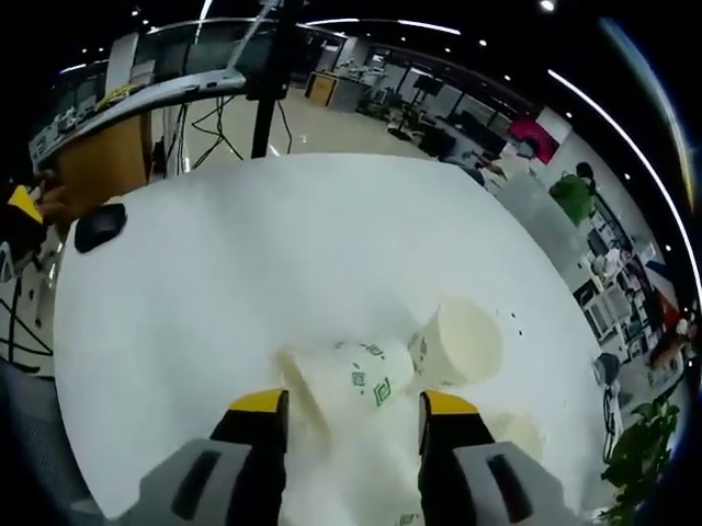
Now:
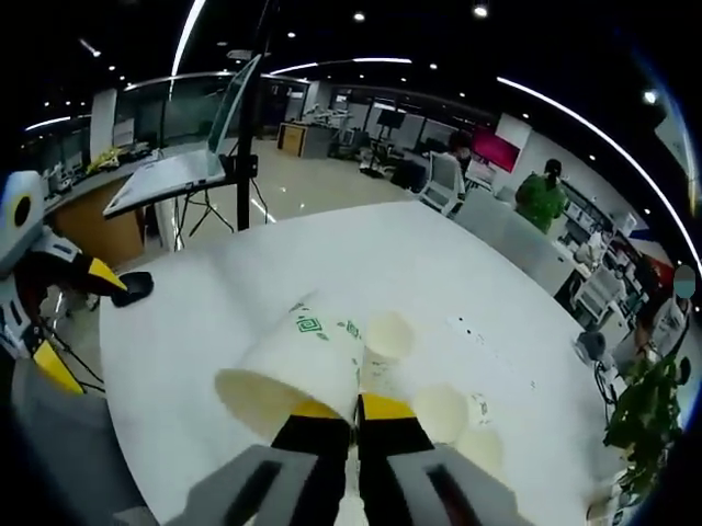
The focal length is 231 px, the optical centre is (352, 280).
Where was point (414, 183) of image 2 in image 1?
[442, 152]
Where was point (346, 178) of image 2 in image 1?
[372, 134]
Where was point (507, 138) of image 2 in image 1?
[548, 130]
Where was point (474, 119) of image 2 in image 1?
[513, 105]
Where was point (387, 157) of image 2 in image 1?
[418, 122]
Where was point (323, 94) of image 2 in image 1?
[359, 51]
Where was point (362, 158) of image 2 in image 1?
[391, 119]
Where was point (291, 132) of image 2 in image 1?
[321, 81]
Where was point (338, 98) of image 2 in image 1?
[375, 57]
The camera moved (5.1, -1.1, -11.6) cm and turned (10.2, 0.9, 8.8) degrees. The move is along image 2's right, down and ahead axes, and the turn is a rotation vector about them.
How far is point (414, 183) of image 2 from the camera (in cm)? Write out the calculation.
Match in image 1: (442, 152)
Lens distortion: too large to triangulate
Depth ≈ 335.4 cm
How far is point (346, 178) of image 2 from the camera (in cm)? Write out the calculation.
Match in image 1: (372, 134)
Lens distortion: too large to triangulate
Depth ≈ 340.8 cm
